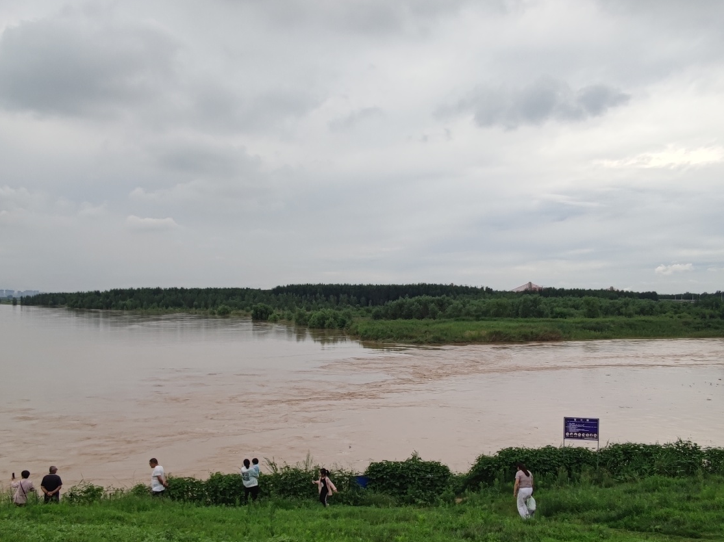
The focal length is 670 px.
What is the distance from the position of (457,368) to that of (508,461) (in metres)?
31.0

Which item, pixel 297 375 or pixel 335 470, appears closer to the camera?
pixel 335 470

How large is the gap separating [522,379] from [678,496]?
1075 inches

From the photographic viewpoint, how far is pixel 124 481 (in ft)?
56.6

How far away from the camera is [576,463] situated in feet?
54.1

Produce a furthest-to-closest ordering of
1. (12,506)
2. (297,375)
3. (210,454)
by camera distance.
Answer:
1. (297,375)
2. (210,454)
3. (12,506)

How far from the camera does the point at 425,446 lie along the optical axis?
871 inches

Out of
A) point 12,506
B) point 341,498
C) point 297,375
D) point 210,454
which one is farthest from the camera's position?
point 297,375

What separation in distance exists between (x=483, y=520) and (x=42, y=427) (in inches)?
756

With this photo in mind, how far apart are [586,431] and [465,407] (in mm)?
14015

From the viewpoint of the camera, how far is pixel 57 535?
26.3ft

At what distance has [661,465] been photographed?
16.6 meters

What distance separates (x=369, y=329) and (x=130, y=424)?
178 feet

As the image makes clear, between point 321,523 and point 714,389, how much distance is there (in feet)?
111

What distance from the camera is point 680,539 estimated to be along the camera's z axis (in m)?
11.0

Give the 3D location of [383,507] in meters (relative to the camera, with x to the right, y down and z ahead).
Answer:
(0.40, 4.95, 13.34)

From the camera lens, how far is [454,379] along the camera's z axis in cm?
4063

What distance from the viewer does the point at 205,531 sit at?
9.24 m

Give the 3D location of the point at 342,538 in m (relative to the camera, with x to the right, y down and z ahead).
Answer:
(-0.30, 3.88, 9.24)

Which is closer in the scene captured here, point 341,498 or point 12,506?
point 12,506

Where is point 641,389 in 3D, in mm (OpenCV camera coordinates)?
(15388, 6982, 37336)

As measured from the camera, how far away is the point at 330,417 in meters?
27.6

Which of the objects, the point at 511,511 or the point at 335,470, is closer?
the point at 511,511
